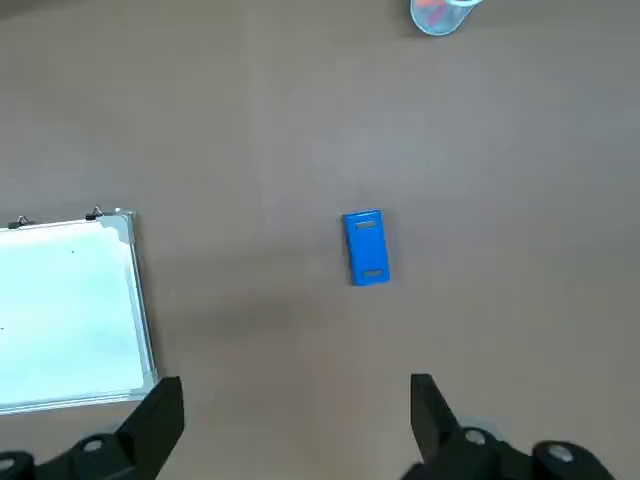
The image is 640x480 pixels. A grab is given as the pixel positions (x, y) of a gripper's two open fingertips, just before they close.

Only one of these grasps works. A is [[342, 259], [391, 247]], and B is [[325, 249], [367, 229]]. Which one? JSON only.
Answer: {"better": "A", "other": "finger_hits_object"}

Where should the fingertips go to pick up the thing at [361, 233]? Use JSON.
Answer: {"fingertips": [[342, 250], [390, 243]]}

